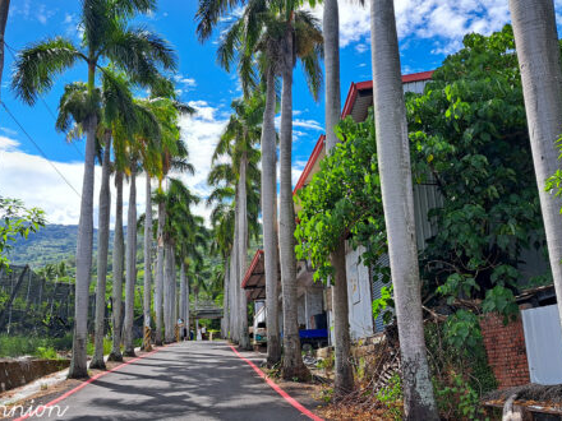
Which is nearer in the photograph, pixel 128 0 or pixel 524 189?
pixel 524 189

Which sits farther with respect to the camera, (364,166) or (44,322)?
(44,322)

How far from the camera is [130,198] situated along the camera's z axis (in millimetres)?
28994

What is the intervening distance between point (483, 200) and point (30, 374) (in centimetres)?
1386

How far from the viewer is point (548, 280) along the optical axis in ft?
30.0

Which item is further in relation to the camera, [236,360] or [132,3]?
[236,360]

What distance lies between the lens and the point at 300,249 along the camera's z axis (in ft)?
37.6

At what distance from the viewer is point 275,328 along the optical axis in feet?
60.4

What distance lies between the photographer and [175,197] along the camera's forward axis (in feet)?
132

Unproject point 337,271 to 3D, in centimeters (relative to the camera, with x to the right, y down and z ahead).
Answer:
(122, 131, 1139)

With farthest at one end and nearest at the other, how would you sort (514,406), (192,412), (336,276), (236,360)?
(236,360) → (336,276) → (192,412) → (514,406)

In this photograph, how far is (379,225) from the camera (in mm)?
10132

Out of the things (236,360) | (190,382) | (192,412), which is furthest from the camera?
(236,360)

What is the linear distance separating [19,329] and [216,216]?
2295 centimetres

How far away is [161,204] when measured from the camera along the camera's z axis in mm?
38793

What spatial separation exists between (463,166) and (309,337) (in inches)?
678

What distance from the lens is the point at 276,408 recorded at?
32.6 ft

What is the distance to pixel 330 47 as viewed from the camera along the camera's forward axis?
40.5 feet

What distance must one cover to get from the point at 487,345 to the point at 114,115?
14473 mm

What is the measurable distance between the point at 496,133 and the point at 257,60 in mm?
11250

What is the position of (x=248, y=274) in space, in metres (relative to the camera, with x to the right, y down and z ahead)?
(-1.85, 3.63, 29.49)

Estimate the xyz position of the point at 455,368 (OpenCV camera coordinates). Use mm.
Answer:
(2749, 2496, 8473)

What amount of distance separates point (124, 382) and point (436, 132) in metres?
10.9
